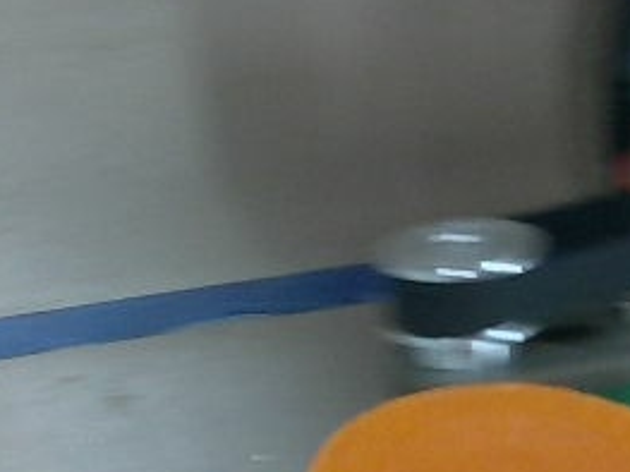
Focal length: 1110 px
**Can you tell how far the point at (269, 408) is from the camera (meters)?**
~0.272 meters

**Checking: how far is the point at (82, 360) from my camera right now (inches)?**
~10.4 inches

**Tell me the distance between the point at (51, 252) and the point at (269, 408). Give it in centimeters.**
~6.4 centimeters

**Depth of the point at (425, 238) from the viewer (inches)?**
~8.2 inches

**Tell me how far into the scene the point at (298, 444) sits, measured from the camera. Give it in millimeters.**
~276 millimeters

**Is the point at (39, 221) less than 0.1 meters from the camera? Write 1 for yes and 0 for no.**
0

